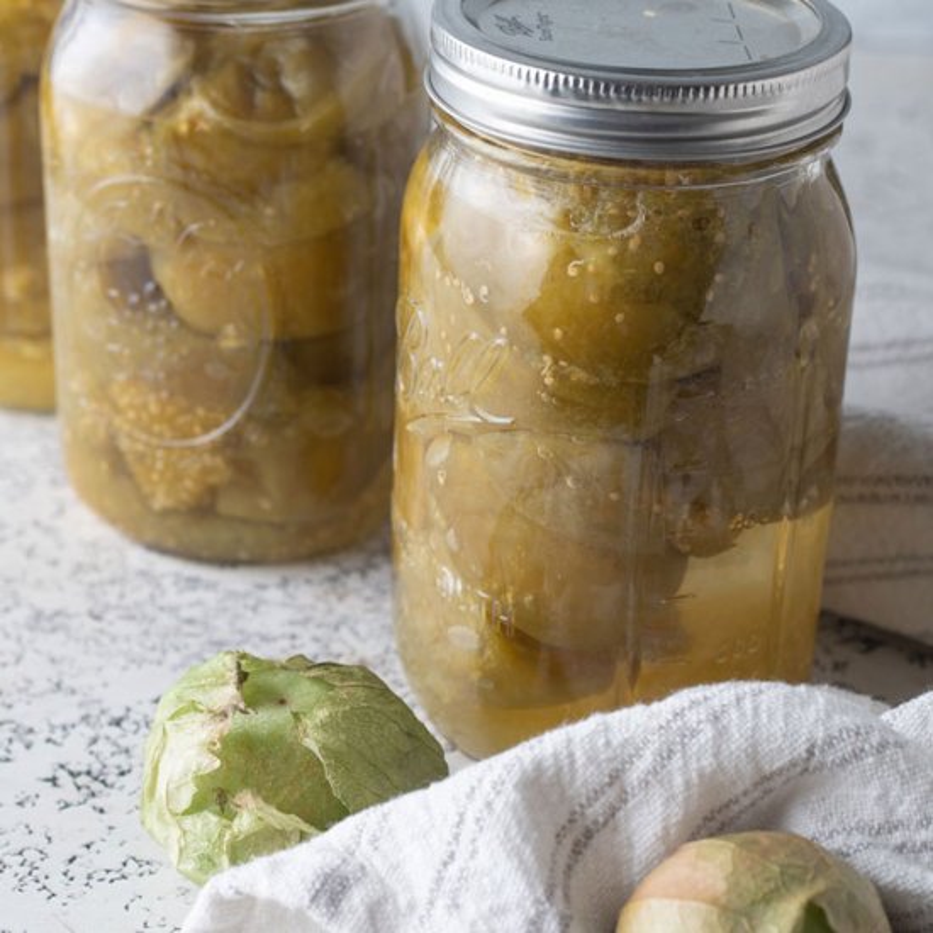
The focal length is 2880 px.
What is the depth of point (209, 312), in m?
0.71
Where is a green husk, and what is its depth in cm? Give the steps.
Position in the image: (275, 757)
Edge pixels: (143, 791), (418, 720)
Apparent span = √((418 - 143)² + (791 - 720)²) = 284 px
Actual span ≈ 6.0 cm
Distance from the camera = focal length × actual span / apparent span = 2880 × 6.0 / 284 = 60.8 cm
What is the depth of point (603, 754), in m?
0.58
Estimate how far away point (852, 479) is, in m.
0.70
